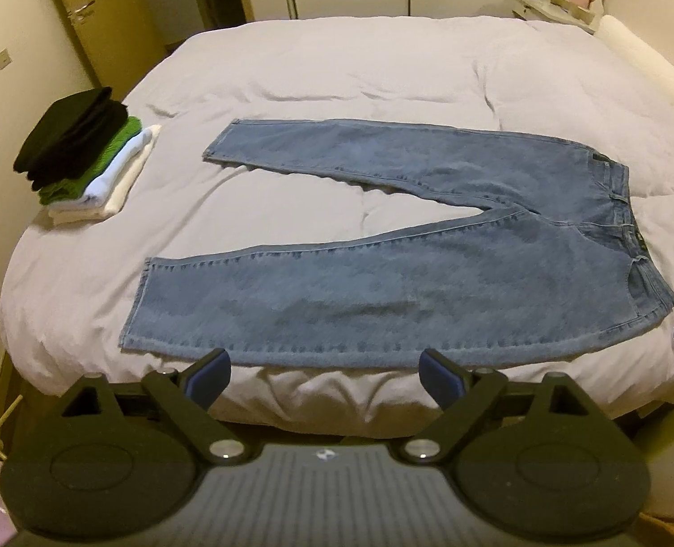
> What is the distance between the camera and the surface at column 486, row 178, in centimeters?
The camera is 54.5 centimeters from the surface at column 486, row 178.
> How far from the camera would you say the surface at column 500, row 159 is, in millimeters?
I'd say 565 millimeters.
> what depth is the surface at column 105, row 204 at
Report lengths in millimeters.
594 millimeters, roughly.
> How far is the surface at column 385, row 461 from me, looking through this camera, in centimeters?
Estimated at 5.9 centimeters.
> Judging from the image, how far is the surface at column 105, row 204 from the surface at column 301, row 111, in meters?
Close to 0.506 meters.
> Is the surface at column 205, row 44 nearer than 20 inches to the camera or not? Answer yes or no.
No
